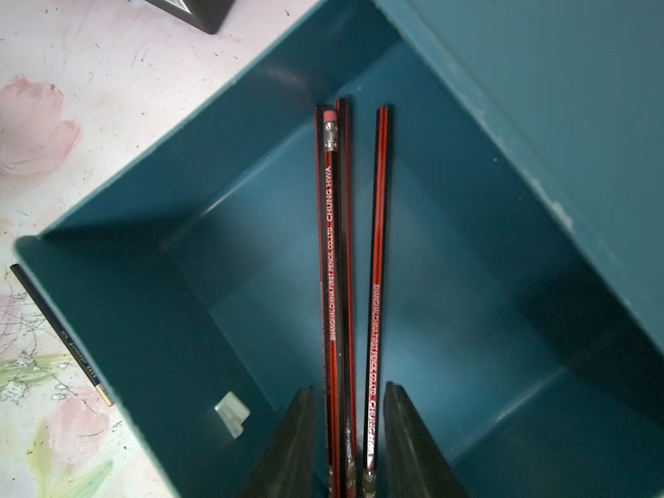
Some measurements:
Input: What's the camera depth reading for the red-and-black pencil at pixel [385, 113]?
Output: Approx. 0.143 metres.
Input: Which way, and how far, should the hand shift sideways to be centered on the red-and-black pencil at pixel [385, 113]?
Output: 0.018 metres right.
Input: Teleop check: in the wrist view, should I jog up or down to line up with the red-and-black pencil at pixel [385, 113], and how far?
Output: 0.080 metres up.
